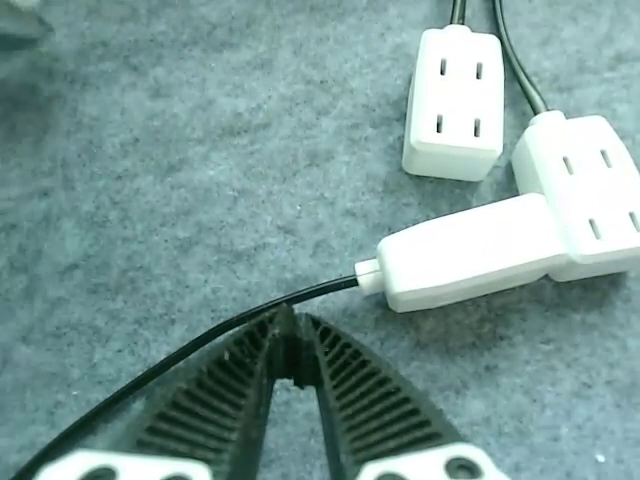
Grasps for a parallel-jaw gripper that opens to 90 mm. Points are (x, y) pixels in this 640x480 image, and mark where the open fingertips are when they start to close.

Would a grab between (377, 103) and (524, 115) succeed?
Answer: Yes

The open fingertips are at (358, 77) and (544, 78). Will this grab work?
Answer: Yes

